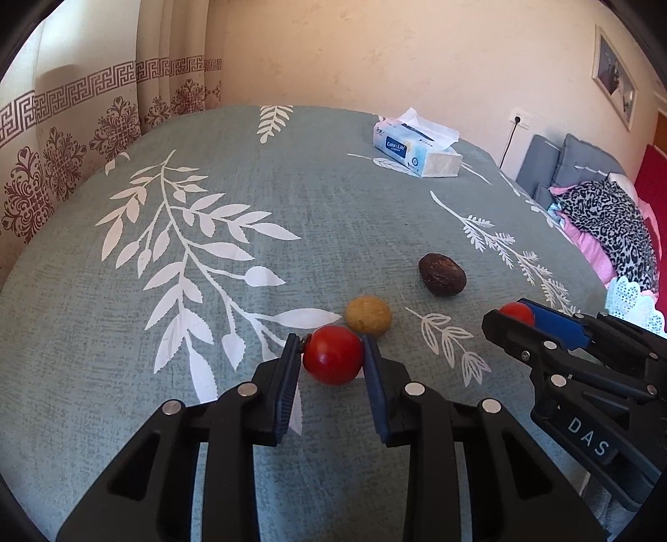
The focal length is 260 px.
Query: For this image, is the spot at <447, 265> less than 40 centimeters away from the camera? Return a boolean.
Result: True
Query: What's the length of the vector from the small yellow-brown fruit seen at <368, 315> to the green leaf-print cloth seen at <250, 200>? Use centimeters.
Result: About 16.6 centimeters
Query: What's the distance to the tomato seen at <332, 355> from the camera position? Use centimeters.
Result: About 10.6 centimeters
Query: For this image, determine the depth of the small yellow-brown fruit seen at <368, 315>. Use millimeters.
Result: About 145 millimeters
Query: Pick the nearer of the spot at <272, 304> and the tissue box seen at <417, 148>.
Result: The spot at <272, 304>
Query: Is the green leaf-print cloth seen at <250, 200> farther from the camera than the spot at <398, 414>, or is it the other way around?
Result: The green leaf-print cloth seen at <250, 200>
